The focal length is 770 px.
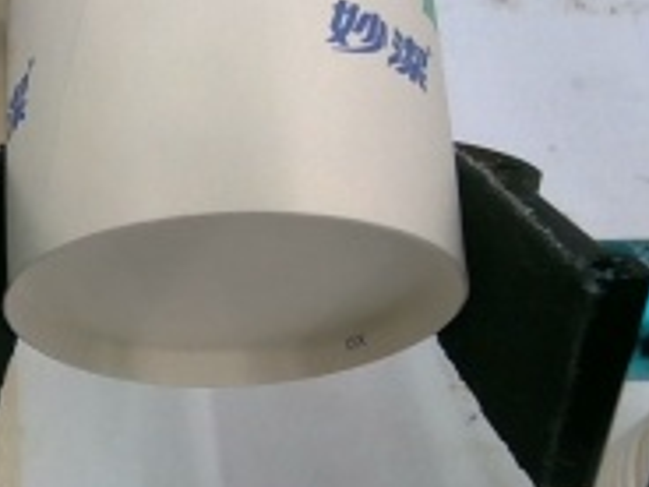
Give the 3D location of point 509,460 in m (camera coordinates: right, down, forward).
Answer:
(0.055, 0.067, 0.254)

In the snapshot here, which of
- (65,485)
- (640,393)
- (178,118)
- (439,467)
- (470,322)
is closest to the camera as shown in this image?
(178,118)

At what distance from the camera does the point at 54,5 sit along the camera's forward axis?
84 mm

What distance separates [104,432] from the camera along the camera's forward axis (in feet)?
0.759

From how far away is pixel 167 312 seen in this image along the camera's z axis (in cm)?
9.3

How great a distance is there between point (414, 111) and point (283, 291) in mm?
25

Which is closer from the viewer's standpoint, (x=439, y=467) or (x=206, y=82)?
(x=206, y=82)

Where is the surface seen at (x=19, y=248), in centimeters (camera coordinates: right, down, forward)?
(-3.4, 0.1, 8.2)

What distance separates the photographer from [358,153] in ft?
0.270

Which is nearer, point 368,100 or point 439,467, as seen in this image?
point 368,100

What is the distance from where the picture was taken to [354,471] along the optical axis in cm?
24.1

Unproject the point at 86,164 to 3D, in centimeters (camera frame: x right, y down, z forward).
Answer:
(-2.5, -0.8, 7.8)

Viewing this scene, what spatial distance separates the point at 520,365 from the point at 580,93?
30.2cm

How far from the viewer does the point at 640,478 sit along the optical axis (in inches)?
7.77

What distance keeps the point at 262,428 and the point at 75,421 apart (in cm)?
5.9

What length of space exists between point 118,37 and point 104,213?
0.064 feet

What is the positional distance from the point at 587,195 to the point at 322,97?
10.59 inches

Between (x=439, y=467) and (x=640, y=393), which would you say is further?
(x=640, y=393)

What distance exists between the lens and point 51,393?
0.235 meters

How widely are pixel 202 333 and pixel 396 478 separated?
6.25 inches

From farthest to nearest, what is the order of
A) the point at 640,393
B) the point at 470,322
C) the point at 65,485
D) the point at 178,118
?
the point at 640,393, the point at 65,485, the point at 470,322, the point at 178,118

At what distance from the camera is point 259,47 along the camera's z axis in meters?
0.080

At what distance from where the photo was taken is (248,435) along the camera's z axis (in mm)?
241
